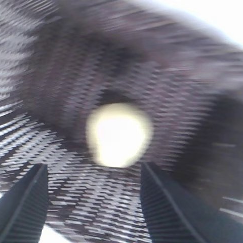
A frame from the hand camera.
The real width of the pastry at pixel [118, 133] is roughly 6.8 cm.
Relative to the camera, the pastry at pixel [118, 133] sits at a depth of 26.1 cm.
